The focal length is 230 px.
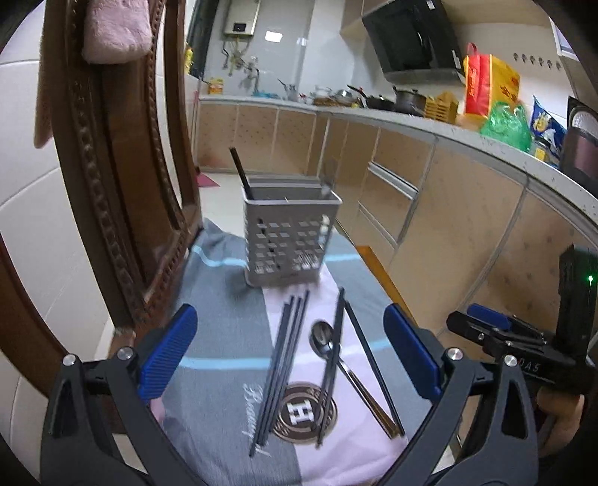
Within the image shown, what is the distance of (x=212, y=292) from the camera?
0.354m

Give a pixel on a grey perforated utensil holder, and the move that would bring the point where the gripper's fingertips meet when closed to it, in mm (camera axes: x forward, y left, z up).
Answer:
(285, 239), offset (214, 6, 38)

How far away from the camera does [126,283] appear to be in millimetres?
168

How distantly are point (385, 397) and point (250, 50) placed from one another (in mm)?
2908

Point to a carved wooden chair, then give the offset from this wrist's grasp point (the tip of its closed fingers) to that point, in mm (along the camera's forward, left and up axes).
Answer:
(111, 168), offset (20, 157, 100)

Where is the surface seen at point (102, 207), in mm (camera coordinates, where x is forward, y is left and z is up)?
(138, 151, 28)

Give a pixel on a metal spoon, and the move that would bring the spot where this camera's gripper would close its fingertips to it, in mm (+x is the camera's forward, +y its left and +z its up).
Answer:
(325, 342), offset (158, -48, -102)

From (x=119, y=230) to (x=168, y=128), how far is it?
0.774ft

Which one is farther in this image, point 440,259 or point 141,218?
point 440,259

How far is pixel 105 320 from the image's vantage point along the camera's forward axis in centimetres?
61.9

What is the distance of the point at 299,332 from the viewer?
0.313 metres

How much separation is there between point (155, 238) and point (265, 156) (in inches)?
82.47

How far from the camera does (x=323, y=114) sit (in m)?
1.807

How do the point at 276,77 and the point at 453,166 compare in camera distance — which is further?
the point at 276,77

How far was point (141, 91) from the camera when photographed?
0.182m

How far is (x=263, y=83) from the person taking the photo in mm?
2109

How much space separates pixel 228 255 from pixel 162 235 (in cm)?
18.6

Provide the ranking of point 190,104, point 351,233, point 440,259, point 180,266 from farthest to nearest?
point 190,104
point 351,233
point 440,259
point 180,266

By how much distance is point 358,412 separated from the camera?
208 millimetres

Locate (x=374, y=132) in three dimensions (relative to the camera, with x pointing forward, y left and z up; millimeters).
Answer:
(1042, -441, 566)
